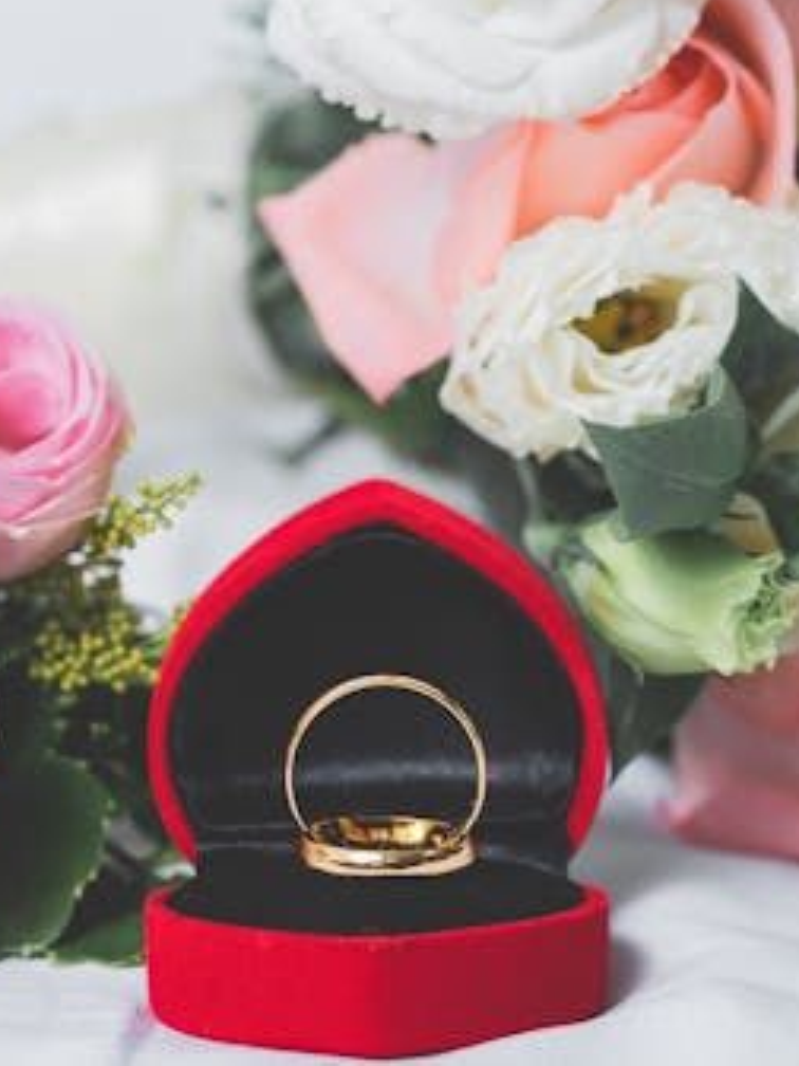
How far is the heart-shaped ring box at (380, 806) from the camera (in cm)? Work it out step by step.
Edges: (380, 481), (380, 1059)
True size ≈ 6.3 cm
Size in the image = 1059 - 481 = 578 px
Focal length ≈ 4150 px
Distance = focal length · true size / size in the image = 4150 · 6.3 / 578 = 45.2 cm
